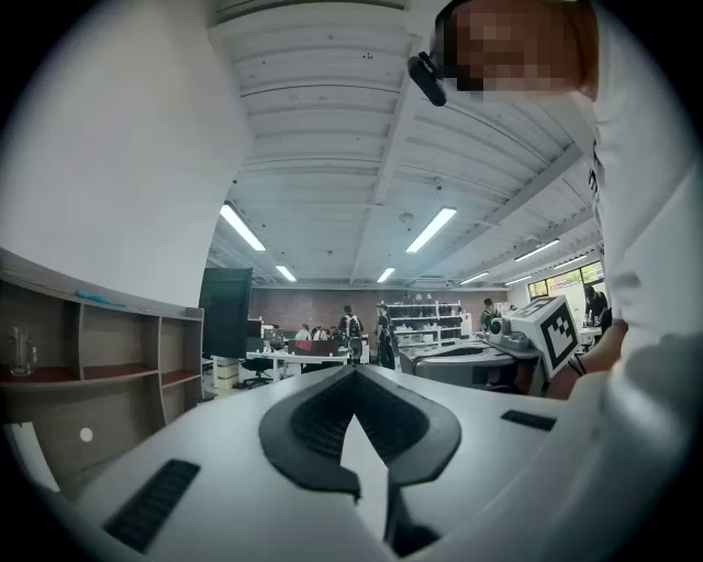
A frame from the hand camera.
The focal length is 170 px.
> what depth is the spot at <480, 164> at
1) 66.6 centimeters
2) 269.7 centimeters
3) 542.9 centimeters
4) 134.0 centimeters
4) 134.0 centimeters
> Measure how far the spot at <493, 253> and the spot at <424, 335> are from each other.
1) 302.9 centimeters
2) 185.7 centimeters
1) 302.9 centimeters
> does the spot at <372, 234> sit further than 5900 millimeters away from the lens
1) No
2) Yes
1) No
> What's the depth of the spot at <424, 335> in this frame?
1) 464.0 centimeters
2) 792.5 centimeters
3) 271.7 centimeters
1) 464.0 centimeters
